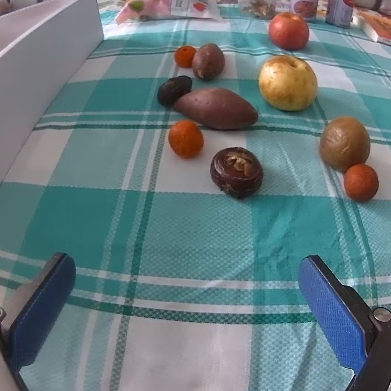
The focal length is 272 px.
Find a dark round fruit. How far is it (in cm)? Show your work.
Location: (236, 172)
Edge pixels: (217, 152), (256, 191)
Apparent span = √((256 - 217)² + (191 - 152)²) = 55 px
True span ≈ 4.3 cm
Distance = focal length · true span / apparent span = 272 · 4.3 / 55 = 21.3 cm
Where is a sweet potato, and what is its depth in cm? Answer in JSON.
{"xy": [216, 108], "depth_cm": 23.9}
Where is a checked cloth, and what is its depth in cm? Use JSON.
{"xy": [188, 234], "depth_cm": 19.0}
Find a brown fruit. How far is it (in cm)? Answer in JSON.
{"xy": [208, 61], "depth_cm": 29.4}
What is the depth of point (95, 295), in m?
0.164
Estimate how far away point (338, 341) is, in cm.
6.8
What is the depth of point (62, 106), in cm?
30.4
